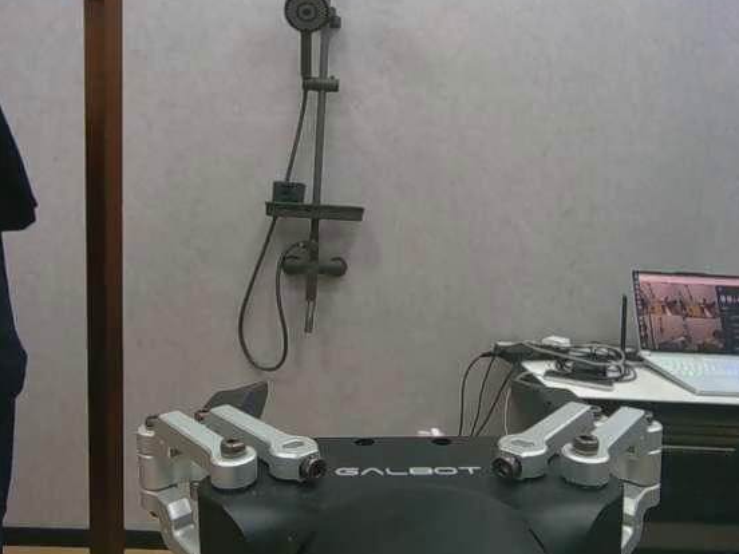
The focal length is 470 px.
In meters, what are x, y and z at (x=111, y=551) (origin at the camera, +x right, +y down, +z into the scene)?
(-0.428, 0.457, 0.762)

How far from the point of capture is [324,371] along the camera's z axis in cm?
141.1

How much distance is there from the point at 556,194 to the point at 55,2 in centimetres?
152.3

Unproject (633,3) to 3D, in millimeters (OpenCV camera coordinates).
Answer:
(764, -794, 1358)

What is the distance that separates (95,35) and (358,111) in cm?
81.9

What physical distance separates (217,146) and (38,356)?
811mm

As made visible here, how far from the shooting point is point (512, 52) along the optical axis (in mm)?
1348

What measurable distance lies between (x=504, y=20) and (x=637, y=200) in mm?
659

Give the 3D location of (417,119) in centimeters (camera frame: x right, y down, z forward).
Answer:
(13.5, -45.6, 135.2)

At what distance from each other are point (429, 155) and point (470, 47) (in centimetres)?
33.0

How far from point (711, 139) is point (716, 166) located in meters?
0.08

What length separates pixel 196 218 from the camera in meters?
1.33

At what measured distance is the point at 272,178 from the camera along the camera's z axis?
1.34m

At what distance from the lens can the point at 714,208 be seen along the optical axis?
56.77 inches

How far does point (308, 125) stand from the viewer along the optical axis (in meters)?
1.33

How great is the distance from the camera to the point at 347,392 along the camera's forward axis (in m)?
1.42

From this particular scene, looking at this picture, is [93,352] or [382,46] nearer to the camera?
[93,352]

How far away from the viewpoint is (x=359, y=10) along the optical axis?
4.279 ft

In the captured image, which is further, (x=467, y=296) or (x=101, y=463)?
(x=467, y=296)

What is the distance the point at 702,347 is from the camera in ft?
4.21

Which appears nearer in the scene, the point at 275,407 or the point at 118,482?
the point at 118,482
